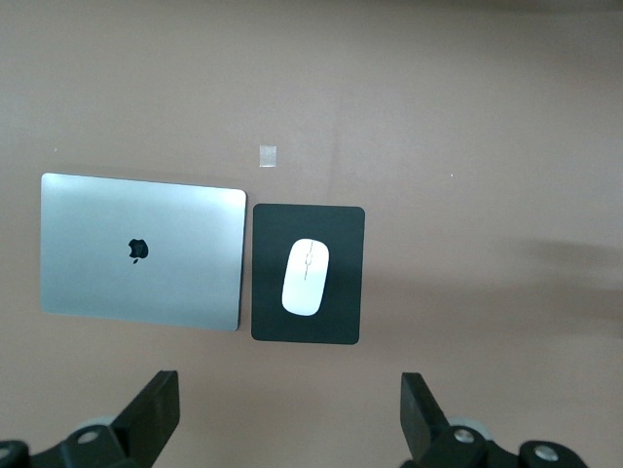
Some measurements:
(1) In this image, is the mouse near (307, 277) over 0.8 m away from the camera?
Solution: no
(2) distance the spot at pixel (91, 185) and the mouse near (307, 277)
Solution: 0.343 m
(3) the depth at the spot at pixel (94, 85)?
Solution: 0.540 m
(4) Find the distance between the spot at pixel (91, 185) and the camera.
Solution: 0.549 m
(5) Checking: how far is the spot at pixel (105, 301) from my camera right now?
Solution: 0.569 m
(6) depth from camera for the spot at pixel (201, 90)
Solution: 0.536 m
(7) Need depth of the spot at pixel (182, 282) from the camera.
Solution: 0.559 m
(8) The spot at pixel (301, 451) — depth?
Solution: 0.591 m
